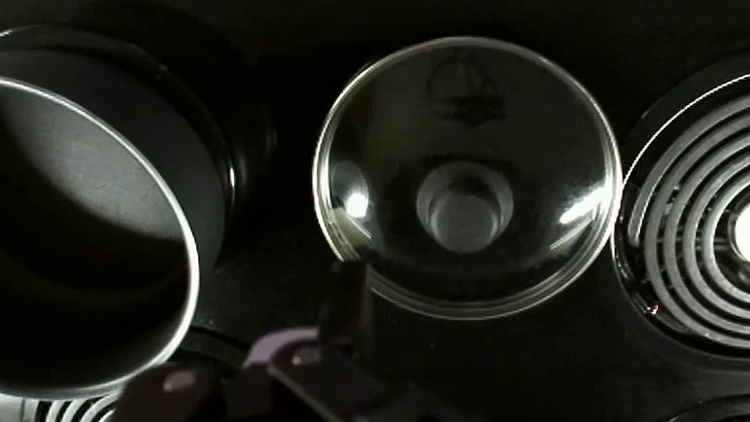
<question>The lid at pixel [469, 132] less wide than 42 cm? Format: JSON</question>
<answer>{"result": true}</answer>
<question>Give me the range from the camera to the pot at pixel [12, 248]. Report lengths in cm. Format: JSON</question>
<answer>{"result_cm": 46.1}</answer>
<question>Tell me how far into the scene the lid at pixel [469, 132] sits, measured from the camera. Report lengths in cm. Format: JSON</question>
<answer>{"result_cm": 44.1}</answer>
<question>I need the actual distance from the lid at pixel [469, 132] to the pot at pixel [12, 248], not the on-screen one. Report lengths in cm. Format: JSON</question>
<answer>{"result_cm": 30.4}</answer>
